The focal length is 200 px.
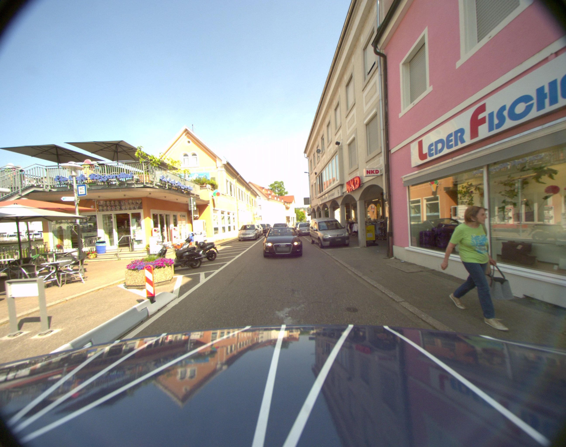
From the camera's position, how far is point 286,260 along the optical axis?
8830 mm

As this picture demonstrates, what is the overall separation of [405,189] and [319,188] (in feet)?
45.5

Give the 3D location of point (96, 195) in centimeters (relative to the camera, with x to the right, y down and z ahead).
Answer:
(-930, -148, 987)

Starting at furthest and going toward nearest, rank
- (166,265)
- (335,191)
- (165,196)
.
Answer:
(335,191) > (165,196) > (166,265)

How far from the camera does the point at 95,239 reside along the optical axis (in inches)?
457

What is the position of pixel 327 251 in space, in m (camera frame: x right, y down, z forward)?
(2.40, 1.41, 11.07)

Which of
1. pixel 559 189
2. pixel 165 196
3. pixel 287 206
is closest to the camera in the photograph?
pixel 559 189

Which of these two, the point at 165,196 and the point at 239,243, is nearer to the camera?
the point at 165,196

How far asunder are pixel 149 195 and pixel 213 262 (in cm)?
545

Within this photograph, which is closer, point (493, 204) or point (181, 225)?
point (493, 204)

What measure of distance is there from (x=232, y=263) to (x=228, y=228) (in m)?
14.6

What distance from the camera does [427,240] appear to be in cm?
588

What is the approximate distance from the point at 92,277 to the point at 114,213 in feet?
16.7

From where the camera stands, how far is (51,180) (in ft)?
34.4

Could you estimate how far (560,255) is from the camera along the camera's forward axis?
3546mm

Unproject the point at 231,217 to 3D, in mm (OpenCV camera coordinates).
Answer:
(-6485, -1033, 24382)

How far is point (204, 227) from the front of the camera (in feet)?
56.5

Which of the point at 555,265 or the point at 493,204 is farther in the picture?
the point at 493,204

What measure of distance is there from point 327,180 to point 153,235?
13.0 metres

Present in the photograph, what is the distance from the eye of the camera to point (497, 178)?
15.4 feet

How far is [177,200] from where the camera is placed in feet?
42.5

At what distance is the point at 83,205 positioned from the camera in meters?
11.2

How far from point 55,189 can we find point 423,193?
63.6 feet
